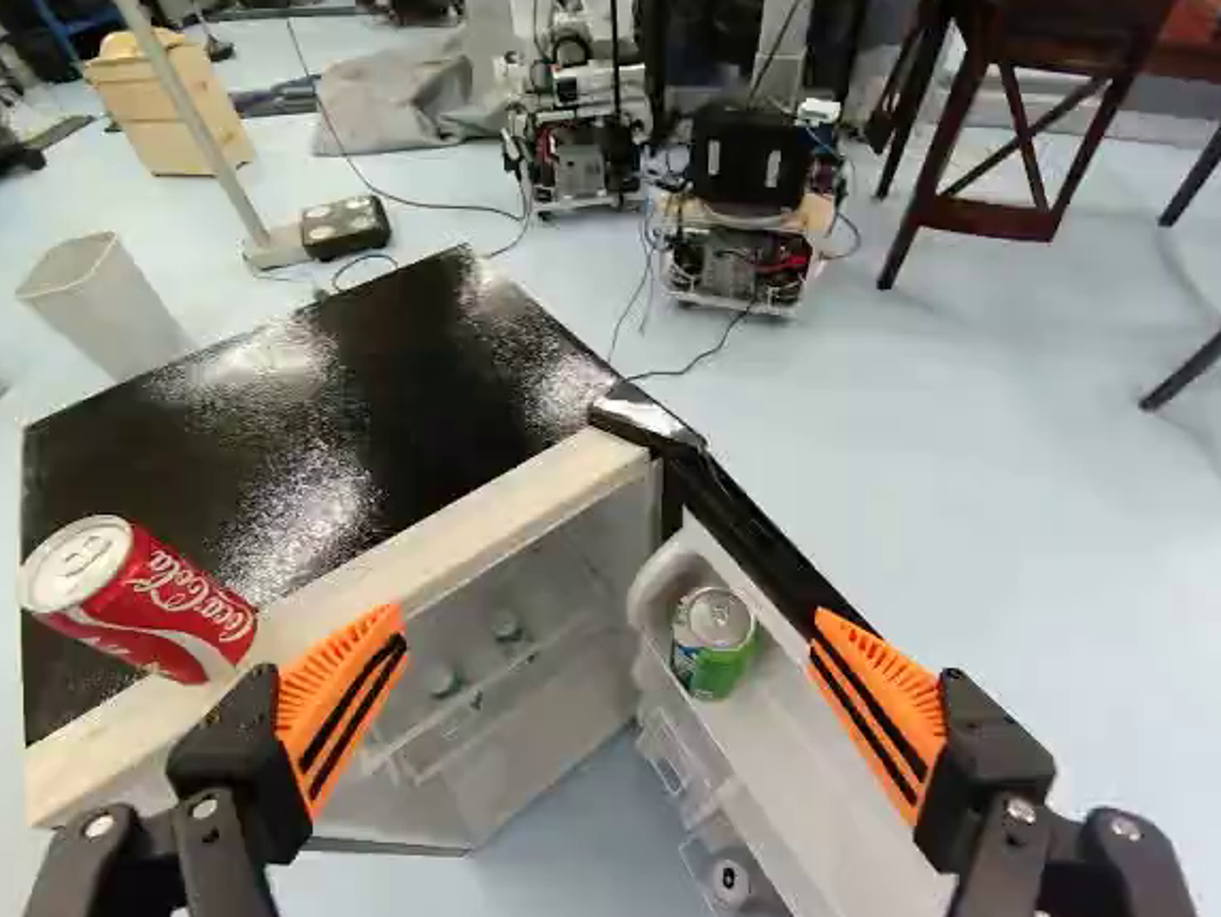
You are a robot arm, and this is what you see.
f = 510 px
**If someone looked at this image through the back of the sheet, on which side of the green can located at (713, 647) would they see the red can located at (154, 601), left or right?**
right

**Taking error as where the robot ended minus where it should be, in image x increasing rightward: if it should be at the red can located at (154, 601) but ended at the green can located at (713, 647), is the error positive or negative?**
positive

